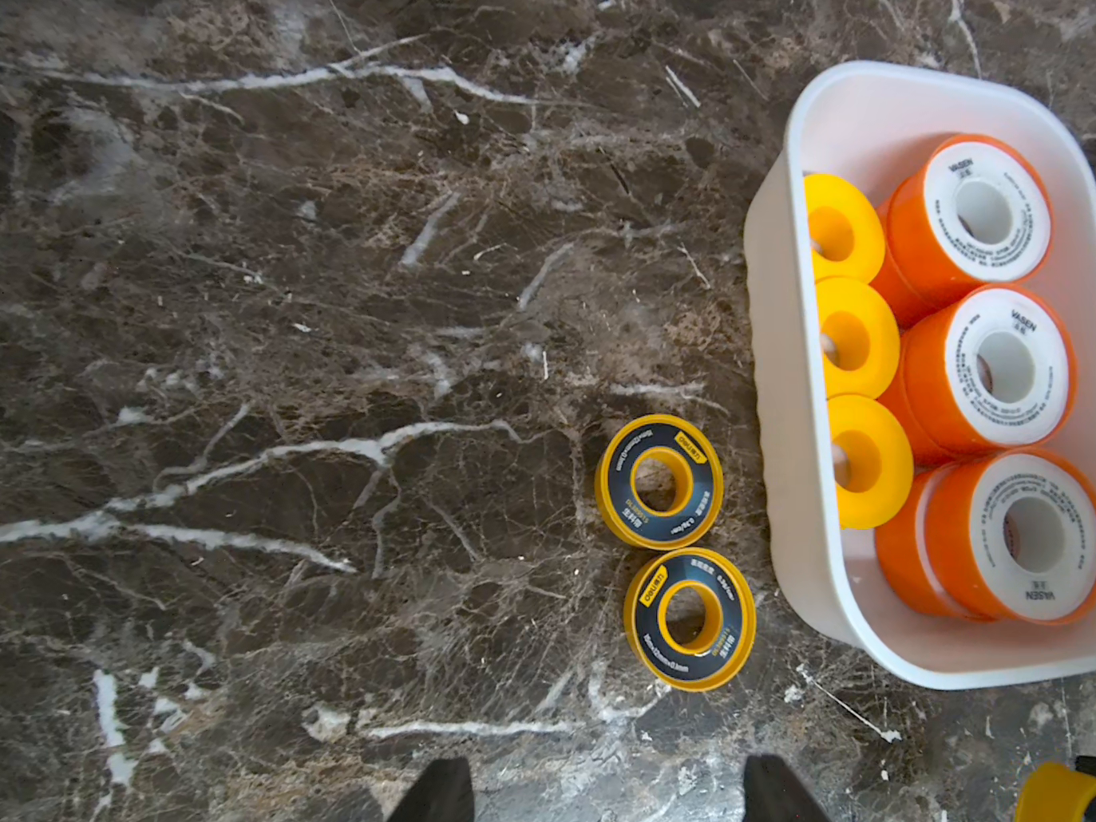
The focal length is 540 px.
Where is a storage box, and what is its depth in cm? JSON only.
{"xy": [778, 499], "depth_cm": 23.9}
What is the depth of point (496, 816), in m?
0.217
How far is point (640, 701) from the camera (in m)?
0.237
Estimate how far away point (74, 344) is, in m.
0.207
